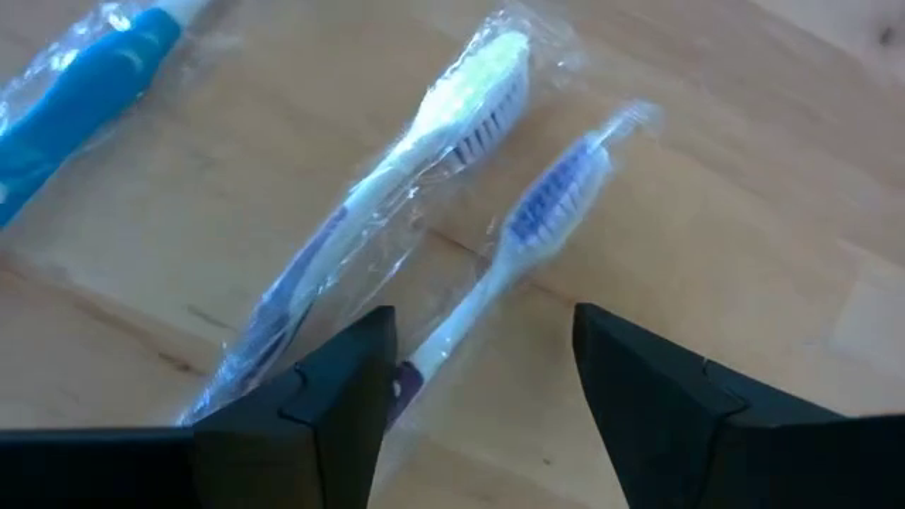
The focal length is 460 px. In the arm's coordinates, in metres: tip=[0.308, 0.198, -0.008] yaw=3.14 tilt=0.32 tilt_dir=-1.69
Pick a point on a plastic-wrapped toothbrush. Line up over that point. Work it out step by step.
Plastic-wrapped toothbrush: pixel (475, 99)
Where the gripper would land: (493, 324)
Error right in the picture: about -0.005 m
Error up in the picture: about 0.052 m
Picture right, in the arm's axes = (cos(yaw), sin(yaw)) = (cos(3.14), sin(3.14)) = (-1.000, 0.002)
Picture up, in the arm's axes = (-sin(yaw), cos(yaw)) = (-0.002, -1.000)
Move = error right * picture right + error up * picture up = -0.005 * (-1.000, 0.002) + 0.052 * (-0.002, -1.000) = (0.005, -0.052) m
New position = tip + move = (0.308, 0.198) + (0.005, -0.052) = (0.313, 0.146) m
Distance to move = sqrt(0.005^2 + (-0.052)^2) = 0.052 m
Lined up before moving (within 0.02 m)? 0.052 >= 0.02, so no
